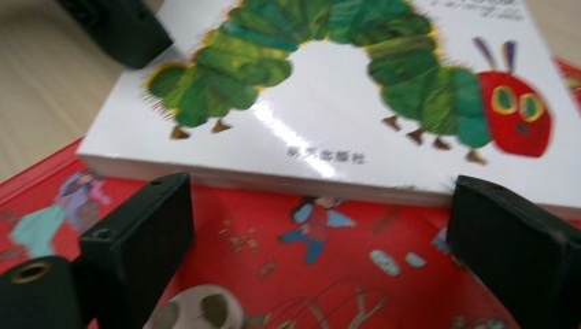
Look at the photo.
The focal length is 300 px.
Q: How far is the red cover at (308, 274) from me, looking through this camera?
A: ~9.3 centimeters
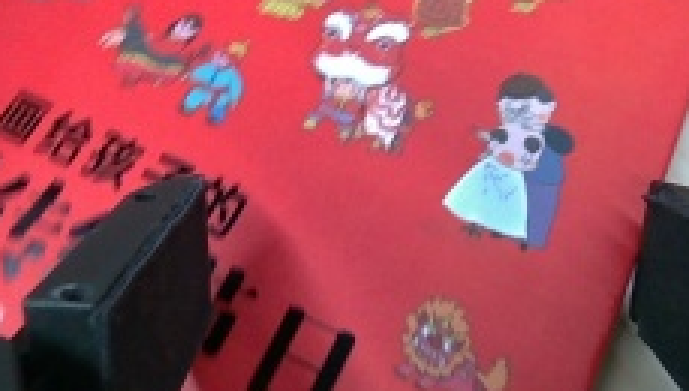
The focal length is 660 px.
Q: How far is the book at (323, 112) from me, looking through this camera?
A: ~10.4 centimeters
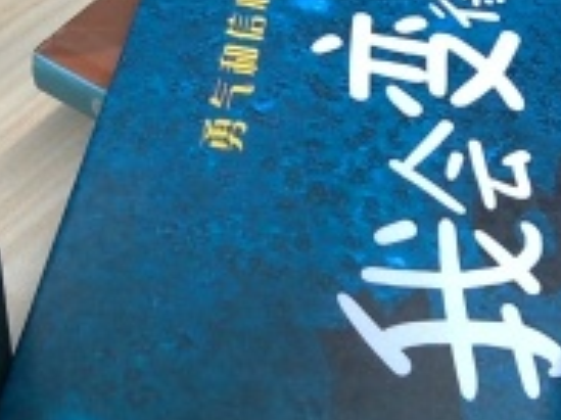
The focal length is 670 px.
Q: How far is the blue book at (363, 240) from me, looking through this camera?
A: ~9.5 centimeters
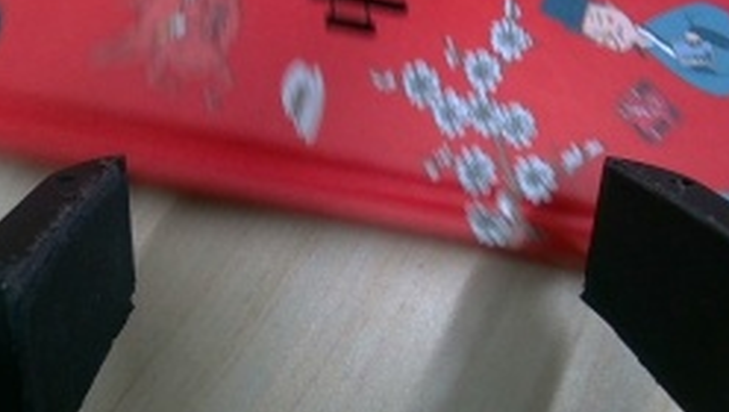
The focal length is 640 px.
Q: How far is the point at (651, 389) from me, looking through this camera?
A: ~11.6 centimeters
